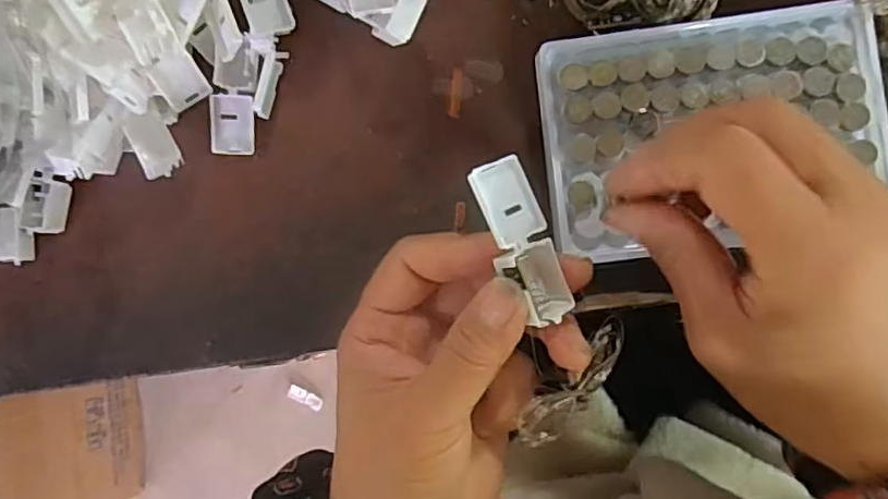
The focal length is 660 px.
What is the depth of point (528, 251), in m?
0.215
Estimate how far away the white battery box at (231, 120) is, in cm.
30.8
